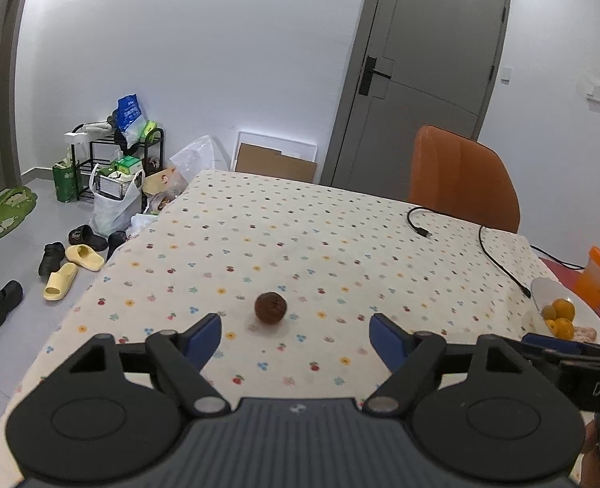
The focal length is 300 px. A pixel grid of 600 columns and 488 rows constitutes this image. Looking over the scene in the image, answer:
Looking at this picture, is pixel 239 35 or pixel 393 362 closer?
pixel 393 362

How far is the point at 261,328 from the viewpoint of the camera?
22.6 cm

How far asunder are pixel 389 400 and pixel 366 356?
17.3cm

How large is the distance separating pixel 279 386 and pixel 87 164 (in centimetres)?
217.2

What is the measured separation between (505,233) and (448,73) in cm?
133.1

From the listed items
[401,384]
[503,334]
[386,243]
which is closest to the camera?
[401,384]

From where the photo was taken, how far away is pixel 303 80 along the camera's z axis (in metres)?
1.451

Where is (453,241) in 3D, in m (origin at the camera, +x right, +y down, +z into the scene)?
(0.253, -0.005, 0.442)

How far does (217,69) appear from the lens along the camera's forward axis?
1413 millimetres

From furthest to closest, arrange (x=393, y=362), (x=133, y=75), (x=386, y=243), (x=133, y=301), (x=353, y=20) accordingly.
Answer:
1. (x=133, y=75)
2. (x=353, y=20)
3. (x=386, y=243)
4. (x=133, y=301)
5. (x=393, y=362)

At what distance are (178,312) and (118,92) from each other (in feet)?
6.256

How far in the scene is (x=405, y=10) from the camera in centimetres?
118.6

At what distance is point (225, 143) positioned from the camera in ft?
5.384

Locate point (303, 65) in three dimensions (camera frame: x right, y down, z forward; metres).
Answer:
(0.019, -0.969, 1.407)

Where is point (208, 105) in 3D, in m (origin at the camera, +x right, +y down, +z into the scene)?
(-0.526, -0.802, 1.522)

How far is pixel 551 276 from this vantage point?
43.3 cm

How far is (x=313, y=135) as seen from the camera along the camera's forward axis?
1614mm

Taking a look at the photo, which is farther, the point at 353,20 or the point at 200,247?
the point at 353,20

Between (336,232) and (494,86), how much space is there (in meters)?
1.758

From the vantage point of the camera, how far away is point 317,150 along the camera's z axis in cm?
164.7

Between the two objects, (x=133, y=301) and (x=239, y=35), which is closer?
(x=133, y=301)

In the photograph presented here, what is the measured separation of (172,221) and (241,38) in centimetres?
149.5

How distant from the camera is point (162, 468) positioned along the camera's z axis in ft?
0.120
